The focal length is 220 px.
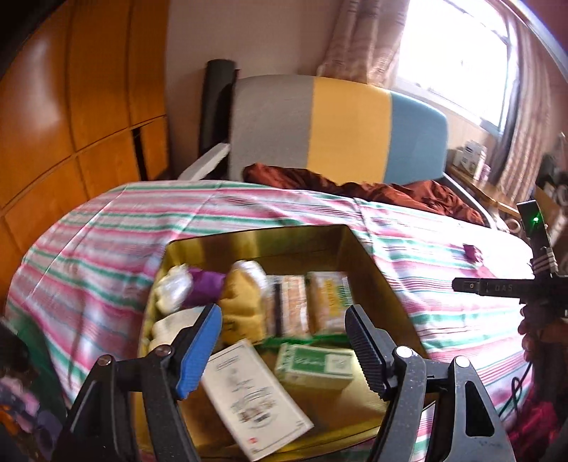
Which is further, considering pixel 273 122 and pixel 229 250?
pixel 273 122

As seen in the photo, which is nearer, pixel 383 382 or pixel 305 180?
pixel 383 382

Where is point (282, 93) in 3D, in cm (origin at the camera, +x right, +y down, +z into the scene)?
(0.0, -70.8, 81.6)

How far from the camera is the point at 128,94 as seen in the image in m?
0.64

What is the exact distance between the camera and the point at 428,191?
61.8 centimetres

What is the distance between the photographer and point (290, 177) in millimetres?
612

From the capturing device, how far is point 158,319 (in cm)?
21.2

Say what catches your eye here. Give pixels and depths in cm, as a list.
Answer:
- rust-red cloth [373, 188]: 51.8 cm
- green-white box [316, 364]: 17.9 cm
- yellow sock [245, 302]: 20.8 cm
- gold tin [312, 236]: 33.2 cm
- white box [256, 398]: 13.6 cm

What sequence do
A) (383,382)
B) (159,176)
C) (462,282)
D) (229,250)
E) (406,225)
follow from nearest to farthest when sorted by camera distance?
1. (383,382)
2. (462,282)
3. (229,250)
4. (406,225)
5. (159,176)

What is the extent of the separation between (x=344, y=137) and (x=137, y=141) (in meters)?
1.03

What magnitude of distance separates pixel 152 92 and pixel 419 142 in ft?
4.74

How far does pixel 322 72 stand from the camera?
861mm

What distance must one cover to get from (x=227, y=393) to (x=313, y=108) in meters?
1.03

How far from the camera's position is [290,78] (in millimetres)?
785

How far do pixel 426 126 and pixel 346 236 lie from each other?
0.99 metres

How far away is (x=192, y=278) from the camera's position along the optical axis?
26.6cm

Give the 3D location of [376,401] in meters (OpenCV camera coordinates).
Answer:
(0.101, 0.163, 0.176)

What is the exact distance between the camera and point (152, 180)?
1.01m
